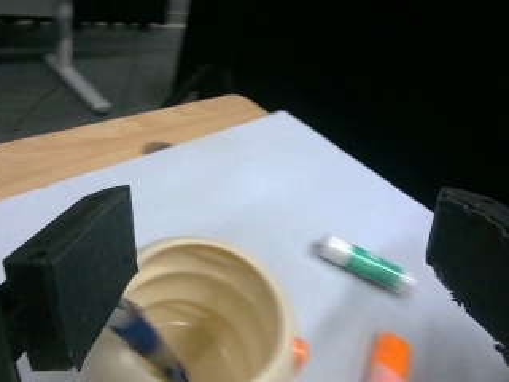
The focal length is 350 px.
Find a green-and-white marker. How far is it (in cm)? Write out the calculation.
Location: (366, 263)
Edges: (323, 243), (412, 286)
Span in pixels = sqrt((412 - 323)^2 + (286 - 243)^2) = 99 px
Real span: about 9.8 cm
Distance from the camera = focal length * real span / span in pixels = 350 * 9.8 / 99 = 34.6 cm
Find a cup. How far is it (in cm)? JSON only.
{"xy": [215, 311], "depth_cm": 23.3}
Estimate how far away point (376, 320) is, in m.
0.32
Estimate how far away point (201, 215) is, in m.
0.35
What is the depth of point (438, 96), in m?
1.02
